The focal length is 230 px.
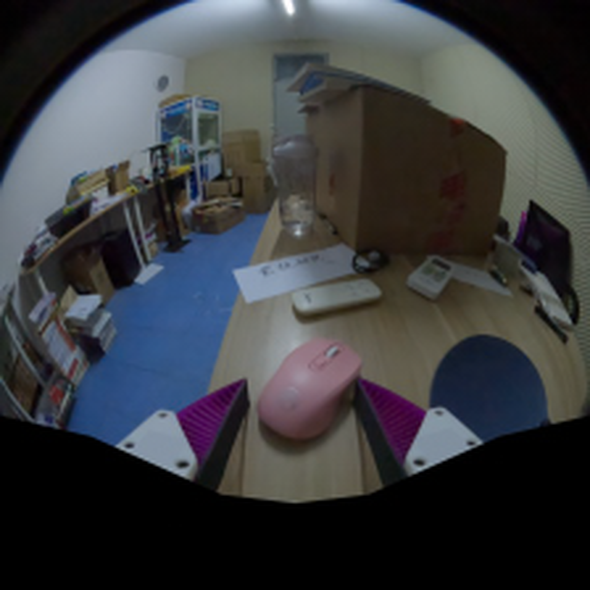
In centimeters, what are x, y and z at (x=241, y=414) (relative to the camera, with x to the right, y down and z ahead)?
(-3.5, 7.8, 13.1)

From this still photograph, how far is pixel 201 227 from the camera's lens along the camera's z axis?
242.8 cm

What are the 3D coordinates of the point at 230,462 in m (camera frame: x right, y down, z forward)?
(-0.053, 0.136, 0.144)

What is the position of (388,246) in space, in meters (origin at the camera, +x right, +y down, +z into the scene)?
(0.176, -0.091, 0.406)

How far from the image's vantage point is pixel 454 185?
325 mm

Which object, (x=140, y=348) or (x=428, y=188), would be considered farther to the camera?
(x=140, y=348)

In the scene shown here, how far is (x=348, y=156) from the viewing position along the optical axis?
0.350 m

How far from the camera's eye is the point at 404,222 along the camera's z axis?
37.5 centimetres

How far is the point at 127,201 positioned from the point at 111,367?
5.272 feet

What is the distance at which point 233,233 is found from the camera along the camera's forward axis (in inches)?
94.84

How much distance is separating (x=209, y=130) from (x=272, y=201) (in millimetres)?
1535

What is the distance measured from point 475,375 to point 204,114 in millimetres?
3723

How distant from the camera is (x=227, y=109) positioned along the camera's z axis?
2576mm

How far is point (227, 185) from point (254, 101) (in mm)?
1550

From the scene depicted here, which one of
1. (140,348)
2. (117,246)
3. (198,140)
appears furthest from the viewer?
(198,140)

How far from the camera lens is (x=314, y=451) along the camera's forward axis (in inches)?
6.08

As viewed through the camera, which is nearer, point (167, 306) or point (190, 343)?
point (190, 343)

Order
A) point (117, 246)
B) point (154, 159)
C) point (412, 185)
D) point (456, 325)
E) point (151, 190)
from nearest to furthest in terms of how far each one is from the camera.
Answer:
point (456, 325) < point (412, 185) < point (117, 246) < point (154, 159) < point (151, 190)

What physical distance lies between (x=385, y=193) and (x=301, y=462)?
15.31 inches

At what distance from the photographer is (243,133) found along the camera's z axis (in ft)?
7.892

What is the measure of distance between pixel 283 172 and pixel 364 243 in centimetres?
20.8

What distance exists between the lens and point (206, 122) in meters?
2.447
